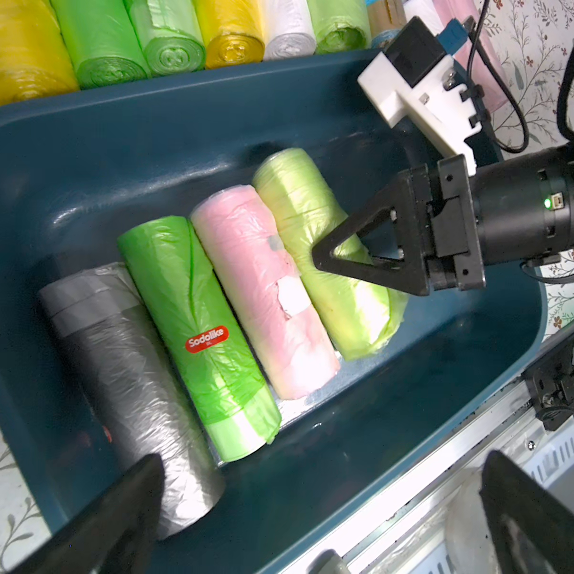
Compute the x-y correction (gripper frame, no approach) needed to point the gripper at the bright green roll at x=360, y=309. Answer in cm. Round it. It's 3cm right and 2cm down.
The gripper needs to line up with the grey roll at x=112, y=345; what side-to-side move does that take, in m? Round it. Just about 0.11m left.
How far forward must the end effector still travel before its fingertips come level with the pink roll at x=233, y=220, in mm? 130mm.
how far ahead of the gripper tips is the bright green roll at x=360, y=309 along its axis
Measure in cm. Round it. 12cm forward.
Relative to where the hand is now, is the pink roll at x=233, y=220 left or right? For the pink roll at x=233, y=220, it's left.
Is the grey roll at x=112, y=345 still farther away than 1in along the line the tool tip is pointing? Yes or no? yes
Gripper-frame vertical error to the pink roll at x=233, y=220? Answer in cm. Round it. Move the gripper 3cm up.
